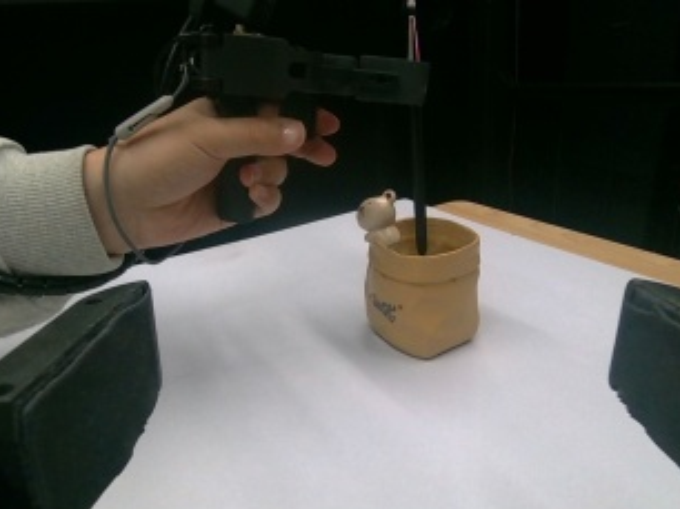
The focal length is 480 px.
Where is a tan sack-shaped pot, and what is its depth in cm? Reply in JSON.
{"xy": [423, 316], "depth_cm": 31.5}
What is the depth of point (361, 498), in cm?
22.9
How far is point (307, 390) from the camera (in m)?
0.308
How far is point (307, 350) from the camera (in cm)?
35.1
